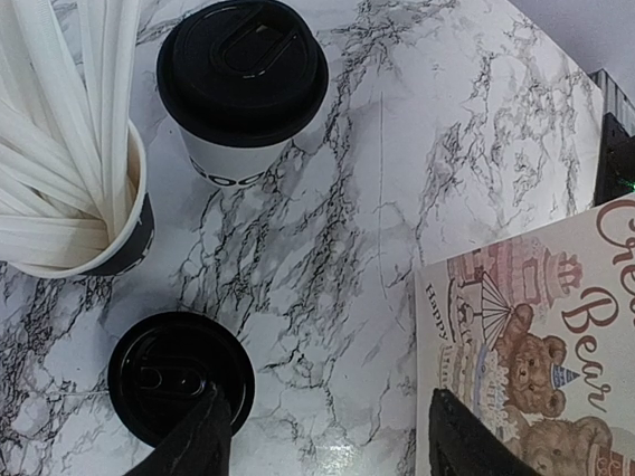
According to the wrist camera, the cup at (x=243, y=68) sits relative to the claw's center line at 8.1cm up.
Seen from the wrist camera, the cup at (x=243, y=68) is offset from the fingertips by 4.0cm to the left.
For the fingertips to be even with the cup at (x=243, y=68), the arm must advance 11.7cm.
